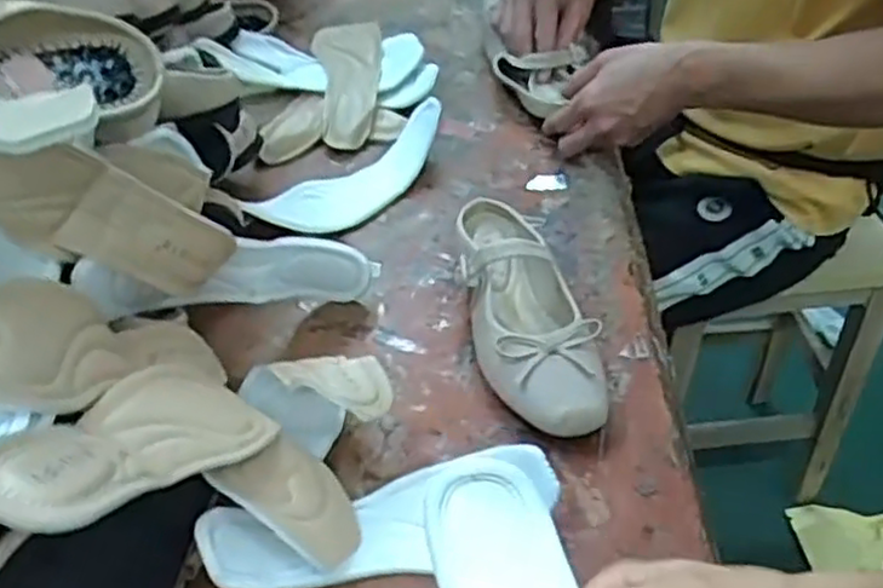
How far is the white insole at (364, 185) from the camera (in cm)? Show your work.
Edge pixels: (251, 217), (441, 107)
Real size across the line of sight ≈ 19.8 cm
Size in pixels = √((441 - 251)² + (217 - 107)²) = 220 px
Focal length ≈ 820 px
Depth = focal length · real size / size in pixels = 820 · 19.8 / 220 = 73.8 cm
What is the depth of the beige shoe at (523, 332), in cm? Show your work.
Edge pixels: (514, 209), (551, 438)
Real size across the line of sight ≈ 17.6 cm
Size in pixels = √((551 - 514)² + (438 - 209)²) = 232 px
Depth = focal length · real size / size in pixels = 820 · 17.6 / 232 = 62.2 cm
